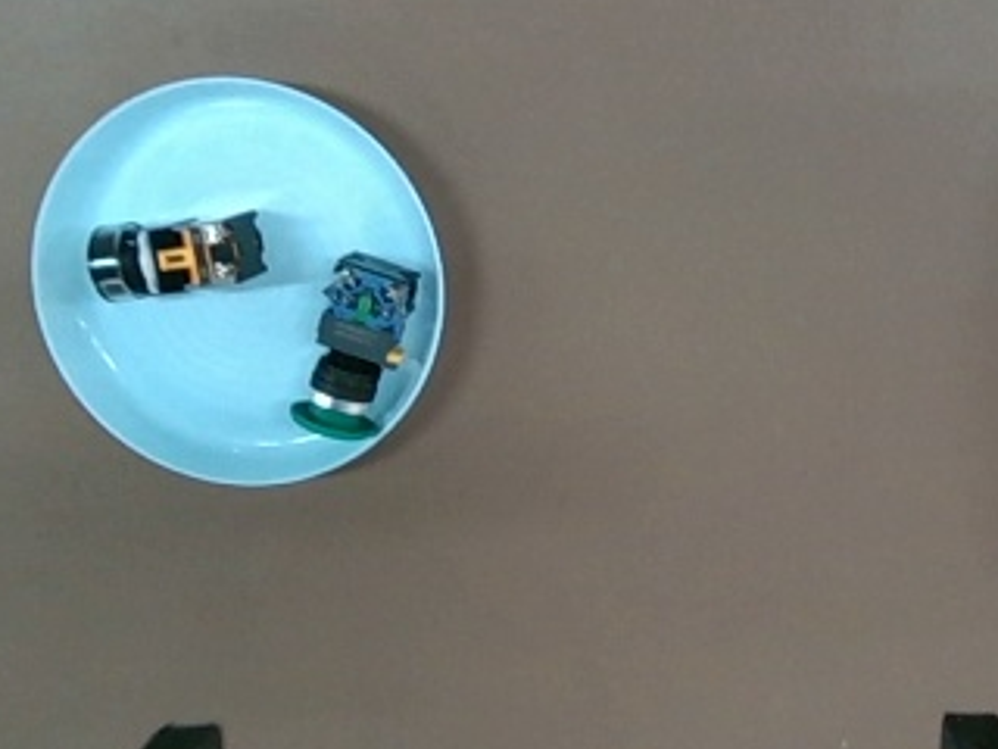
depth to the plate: 559 millimeters.
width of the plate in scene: 184 millimeters.
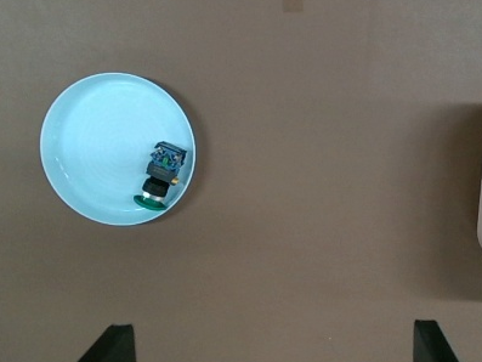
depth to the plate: 572 millimeters.
